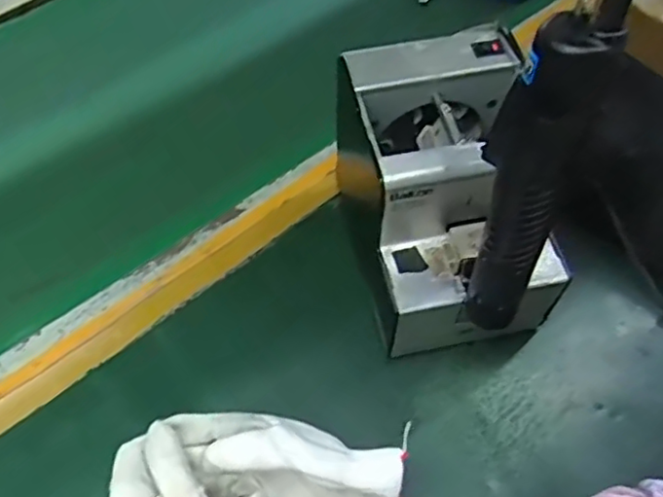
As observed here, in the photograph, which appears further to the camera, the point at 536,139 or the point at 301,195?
the point at 301,195

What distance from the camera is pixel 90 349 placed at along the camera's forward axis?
19.28 inches

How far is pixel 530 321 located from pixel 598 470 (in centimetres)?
11.7

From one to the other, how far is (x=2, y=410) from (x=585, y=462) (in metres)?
0.435

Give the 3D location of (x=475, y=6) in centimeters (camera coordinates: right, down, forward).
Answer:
(15.1, -25.2, 70.0)

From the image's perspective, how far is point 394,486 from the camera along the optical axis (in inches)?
14.51

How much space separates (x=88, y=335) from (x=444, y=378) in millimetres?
281

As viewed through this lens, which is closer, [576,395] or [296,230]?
[576,395]

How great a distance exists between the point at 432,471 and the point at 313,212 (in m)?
0.237

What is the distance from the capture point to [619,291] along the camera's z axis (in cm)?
50.7

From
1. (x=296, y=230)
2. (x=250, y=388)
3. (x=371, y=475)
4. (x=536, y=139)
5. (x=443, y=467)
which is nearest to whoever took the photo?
(x=536, y=139)

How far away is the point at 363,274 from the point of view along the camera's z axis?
0.516 metres

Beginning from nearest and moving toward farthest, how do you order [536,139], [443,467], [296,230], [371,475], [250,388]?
[536,139] → [371,475] → [443,467] → [250,388] → [296,230]

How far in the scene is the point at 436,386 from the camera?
472 millimetres

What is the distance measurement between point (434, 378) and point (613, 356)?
145 mm

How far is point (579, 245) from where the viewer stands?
1.636 ft

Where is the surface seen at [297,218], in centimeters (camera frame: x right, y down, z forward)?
(-3.0, -2.5, 55.9)

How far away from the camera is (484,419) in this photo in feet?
1.517

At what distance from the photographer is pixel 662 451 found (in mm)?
448

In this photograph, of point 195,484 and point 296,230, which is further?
point 296,230

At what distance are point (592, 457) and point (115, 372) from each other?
1.192 ft

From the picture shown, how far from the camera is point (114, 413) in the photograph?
0.470 meters

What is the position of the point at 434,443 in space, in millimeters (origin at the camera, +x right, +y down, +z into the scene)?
(75, 143, 449)
